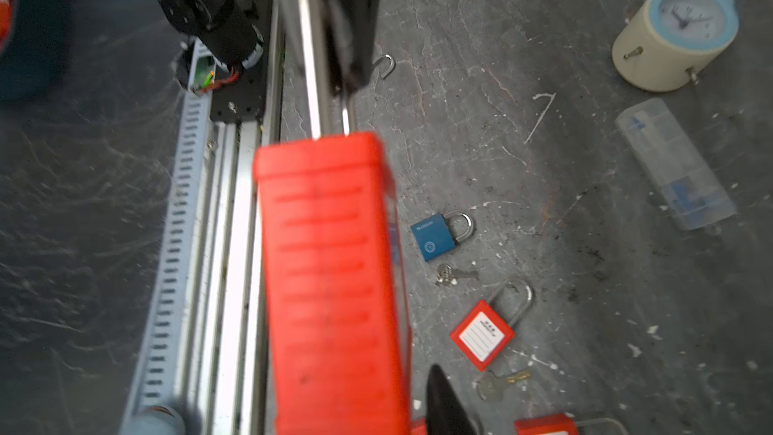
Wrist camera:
1. Suppose a grasp at the current spot misses the key at pixel <446, 273>. Seen from the camera, which side of the key at pixel <446, 273> did the empty grasp land on, left or right?
[A] left
[B] right
[A]
2. Which direction, right or left in the image, do you nudge the alarm clock at pixel <681, 29> to move it farther from the key at pixel <446, 273>?
[A] left
[B] right
[B]
3. Is it wrong to say that the alarm clock at pixel <681, 29> sits left of the red padlock at pixel <481, 335> from the camera's point of view?
[A] yes
[B] no
[A]
